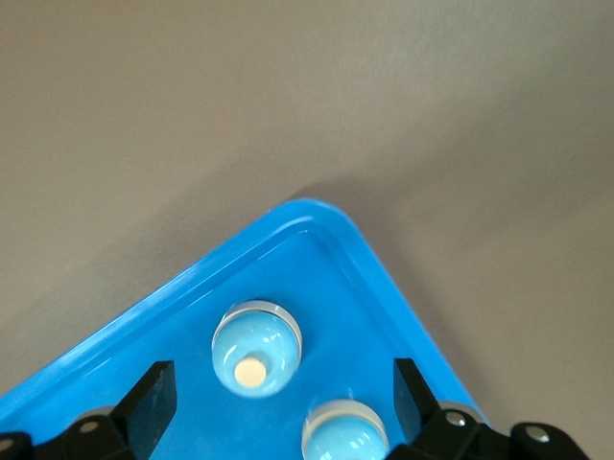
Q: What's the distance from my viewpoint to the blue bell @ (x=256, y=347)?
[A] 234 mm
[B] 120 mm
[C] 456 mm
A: A
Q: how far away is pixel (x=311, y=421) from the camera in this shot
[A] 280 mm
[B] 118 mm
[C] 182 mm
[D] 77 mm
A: A
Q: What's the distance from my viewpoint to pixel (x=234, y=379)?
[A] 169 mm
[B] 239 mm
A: B
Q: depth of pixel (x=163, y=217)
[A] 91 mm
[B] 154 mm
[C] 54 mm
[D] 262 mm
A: D
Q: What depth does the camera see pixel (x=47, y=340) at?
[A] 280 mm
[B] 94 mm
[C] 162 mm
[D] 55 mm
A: A
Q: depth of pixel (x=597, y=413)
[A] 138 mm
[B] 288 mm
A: B
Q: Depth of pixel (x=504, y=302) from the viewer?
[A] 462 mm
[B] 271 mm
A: B
